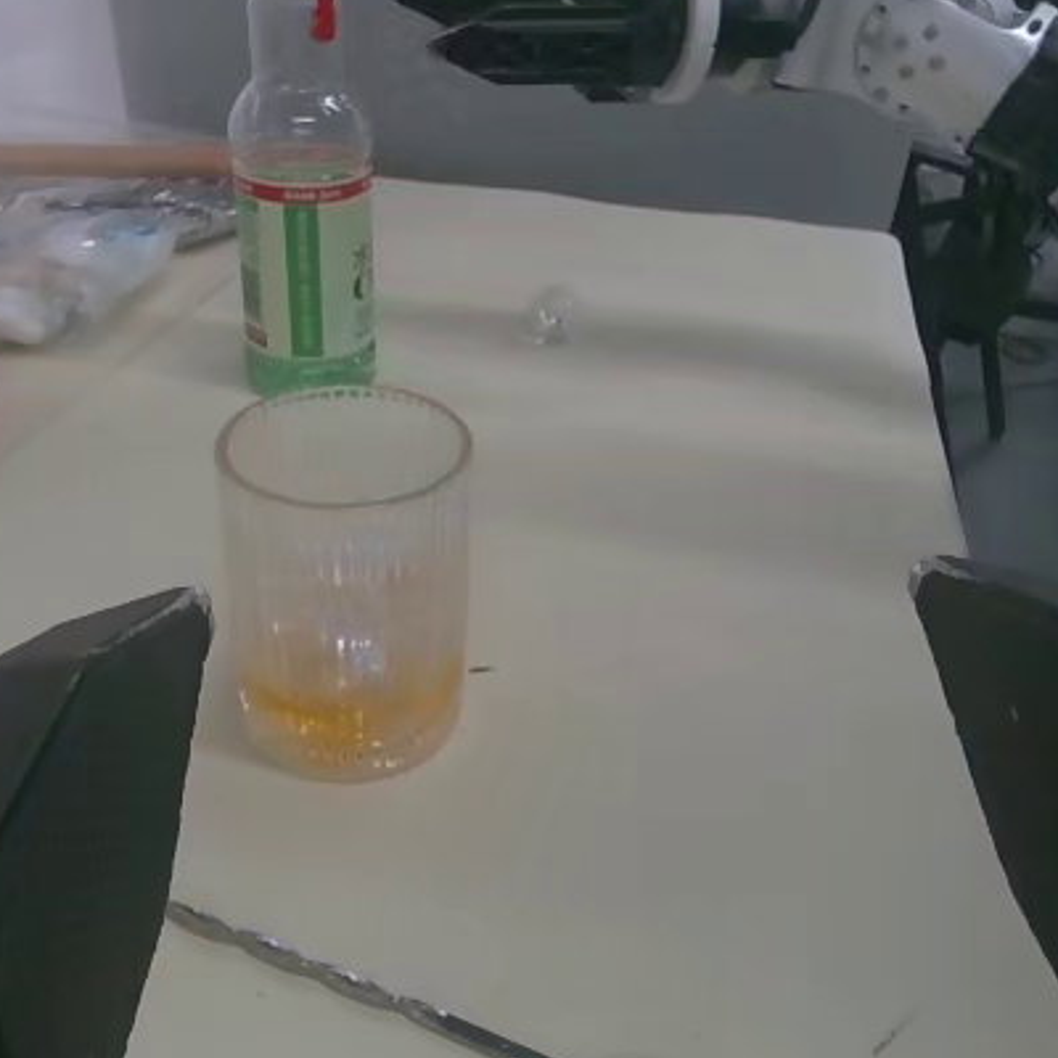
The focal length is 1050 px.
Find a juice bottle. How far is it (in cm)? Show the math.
Location: (305, 170)
Edges: (231, 159), (369, 156)
Span in the image = sqrt((369 - 231)**2 + (159 - 156)**2) = 138 px
Real span ~ 5.8 cm
Distance from the camera = focal length * real span / span in the image = 1050 * 5.8 / 138 = 44.1 cm
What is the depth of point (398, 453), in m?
0.306
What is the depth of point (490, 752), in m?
0.308
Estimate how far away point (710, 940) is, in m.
0.255
